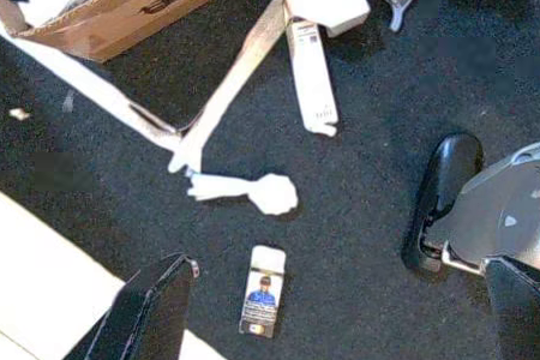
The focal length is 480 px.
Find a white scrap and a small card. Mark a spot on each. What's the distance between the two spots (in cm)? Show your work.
White scrap: at (245, 190), depth ≈ 63.1 cm
Small card: at (264, 293), depth ≈ 64.9 cm
Difference across the image ≈ 14.1 cm
Depth difference = 64.9 - 63.1 = 1.8 cm
Distance = sqrt(difference across the image^2 + depth difference^2) = sqrt(14.1^2 + 1.8^2) = 14.2 cm
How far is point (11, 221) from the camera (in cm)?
66.6
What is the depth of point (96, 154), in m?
0.644
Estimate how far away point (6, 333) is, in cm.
69.8
